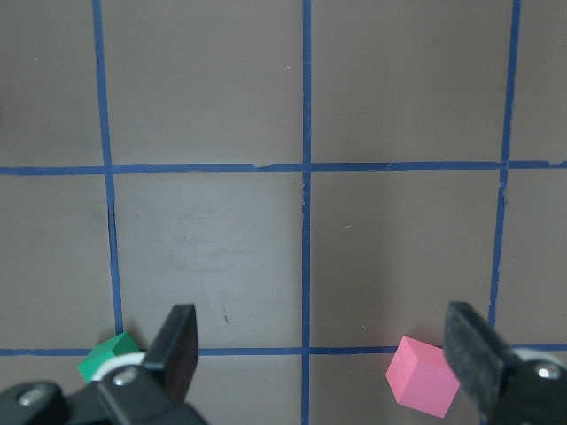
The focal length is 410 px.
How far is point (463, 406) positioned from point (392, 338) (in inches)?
5.49

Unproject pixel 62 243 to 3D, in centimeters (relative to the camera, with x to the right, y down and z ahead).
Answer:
(-28.2, 4.1, 51.0)

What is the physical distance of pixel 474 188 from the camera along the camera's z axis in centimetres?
50.2

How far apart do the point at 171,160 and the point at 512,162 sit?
16.11 inches

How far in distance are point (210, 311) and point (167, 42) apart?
0.326 m

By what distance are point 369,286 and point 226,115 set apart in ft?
0.897

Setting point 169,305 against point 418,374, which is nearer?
point 418,374

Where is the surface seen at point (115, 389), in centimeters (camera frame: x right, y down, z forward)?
(-3.9, 4.0, 9.3)

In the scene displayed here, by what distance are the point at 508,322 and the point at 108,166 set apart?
1.756 feet

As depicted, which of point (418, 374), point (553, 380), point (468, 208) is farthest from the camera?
point (468, 208)

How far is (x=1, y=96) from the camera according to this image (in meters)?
0.481

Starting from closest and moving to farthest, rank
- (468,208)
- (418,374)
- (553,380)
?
(553,380) < (418,374) < (468,208)

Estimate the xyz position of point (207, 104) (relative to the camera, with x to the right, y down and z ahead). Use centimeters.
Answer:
(-9.7, -12.4, 48.5)

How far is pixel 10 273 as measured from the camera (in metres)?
0.515

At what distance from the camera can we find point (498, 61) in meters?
0.479

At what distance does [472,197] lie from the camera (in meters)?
0.504

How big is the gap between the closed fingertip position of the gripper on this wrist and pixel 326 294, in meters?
0.371

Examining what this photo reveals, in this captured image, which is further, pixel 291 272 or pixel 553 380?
pixel 291 272

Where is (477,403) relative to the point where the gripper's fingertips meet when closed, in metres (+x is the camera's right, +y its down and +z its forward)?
(0.042, 0.017, -0.040)

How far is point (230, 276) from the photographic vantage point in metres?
0.518

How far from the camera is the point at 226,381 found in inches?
21.29

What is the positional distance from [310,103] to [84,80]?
0.263 meters

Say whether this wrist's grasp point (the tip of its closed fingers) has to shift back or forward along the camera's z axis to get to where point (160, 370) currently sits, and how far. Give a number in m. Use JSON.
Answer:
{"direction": "back", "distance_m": 0.052}

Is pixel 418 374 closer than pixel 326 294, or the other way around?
pixel 418 374

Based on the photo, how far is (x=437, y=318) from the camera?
0.528 m

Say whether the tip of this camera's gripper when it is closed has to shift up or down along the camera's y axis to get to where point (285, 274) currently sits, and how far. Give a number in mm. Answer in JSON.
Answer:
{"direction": "down", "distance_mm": 40}

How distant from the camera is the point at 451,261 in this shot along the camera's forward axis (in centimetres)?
51.7
